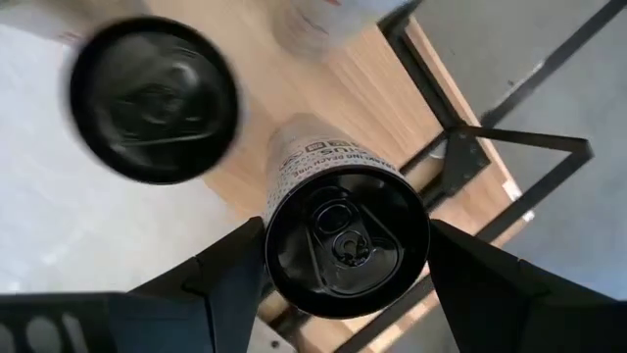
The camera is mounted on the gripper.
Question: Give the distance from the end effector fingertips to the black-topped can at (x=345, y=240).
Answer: Approximately 1.5 cm

